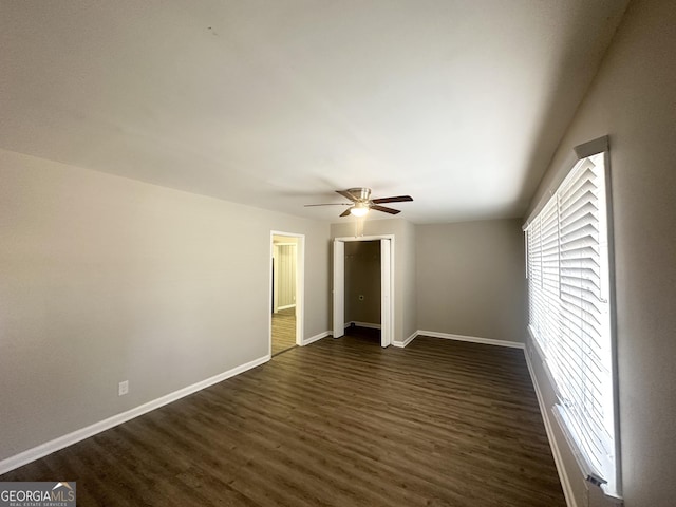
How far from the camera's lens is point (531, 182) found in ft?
9.20

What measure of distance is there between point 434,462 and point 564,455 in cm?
89

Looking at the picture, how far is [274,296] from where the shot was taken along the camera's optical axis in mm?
8328

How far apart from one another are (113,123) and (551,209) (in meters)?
3.16

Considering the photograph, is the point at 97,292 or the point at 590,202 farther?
the point at 97,292

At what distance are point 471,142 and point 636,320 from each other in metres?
1.40

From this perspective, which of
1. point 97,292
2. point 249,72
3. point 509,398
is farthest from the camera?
point 509,398

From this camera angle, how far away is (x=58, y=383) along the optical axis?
2.26m

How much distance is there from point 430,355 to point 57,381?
459 cm

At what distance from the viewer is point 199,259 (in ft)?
11.0

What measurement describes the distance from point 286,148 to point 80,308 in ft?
7.59

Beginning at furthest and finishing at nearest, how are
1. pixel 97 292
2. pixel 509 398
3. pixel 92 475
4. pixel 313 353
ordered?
pixel 313 353 > pixel 509 398 > pixel 97 292 > pixel 92 475

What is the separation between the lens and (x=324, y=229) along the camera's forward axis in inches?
221

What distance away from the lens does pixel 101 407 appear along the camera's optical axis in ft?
8.23

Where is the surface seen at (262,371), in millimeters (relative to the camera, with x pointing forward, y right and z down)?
(3900, -1089, 1698)

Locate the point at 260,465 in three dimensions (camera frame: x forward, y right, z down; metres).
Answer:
(2.08, -0.60, 1.63)

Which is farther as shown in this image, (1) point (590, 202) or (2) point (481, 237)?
(2) point (481, 237)

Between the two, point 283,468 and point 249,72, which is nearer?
point 249,72

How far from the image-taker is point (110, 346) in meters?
2.57

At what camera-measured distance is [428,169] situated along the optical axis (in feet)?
7.93

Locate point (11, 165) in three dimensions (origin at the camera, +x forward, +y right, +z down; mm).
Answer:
(2043, -2469, -666)

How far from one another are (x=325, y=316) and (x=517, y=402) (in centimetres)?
349

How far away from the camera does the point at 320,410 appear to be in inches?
113
